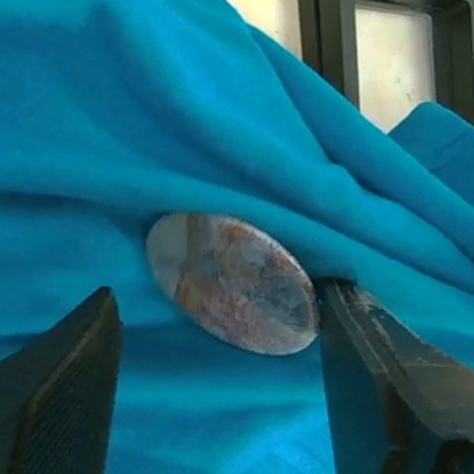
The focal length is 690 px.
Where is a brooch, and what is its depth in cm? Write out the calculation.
Location: (236, 282)
Edges: (157, 219), (311, 342)
Size in the image = sqrt((311 - 157)^2 + (342 - 219)^2) = 197 px
Actual size ≈ 4.2 cm
Depth = focal length * actual size / size in the image = 690 * 4.2 / 197 = 14.7 cm
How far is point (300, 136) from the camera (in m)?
0.150
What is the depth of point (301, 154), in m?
0.146
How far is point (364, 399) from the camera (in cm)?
10.3
